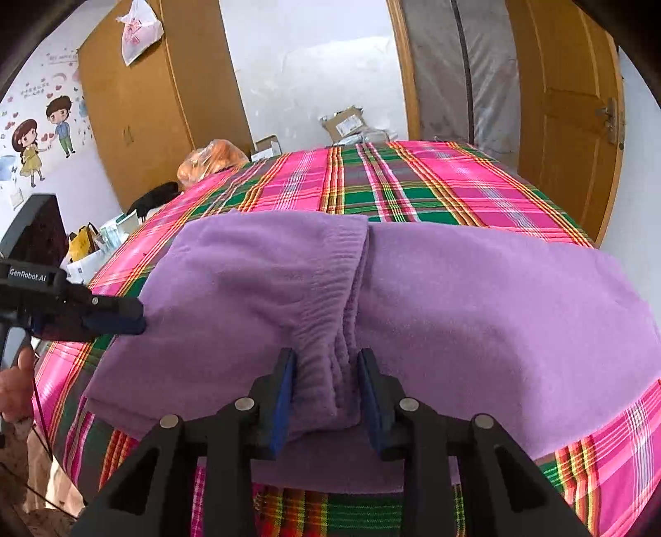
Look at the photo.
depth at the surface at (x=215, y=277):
7 inches.
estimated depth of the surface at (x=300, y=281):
6 inches.
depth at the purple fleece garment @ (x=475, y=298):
5 inches.
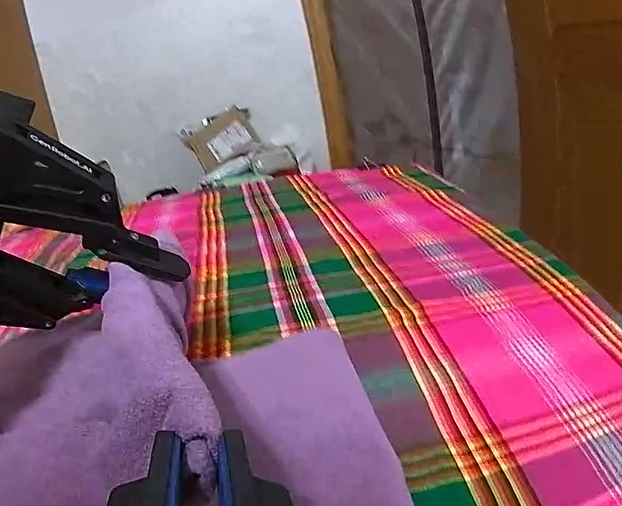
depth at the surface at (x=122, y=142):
60 inches.
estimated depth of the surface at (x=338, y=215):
22 inches.
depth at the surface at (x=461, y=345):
12 inches.
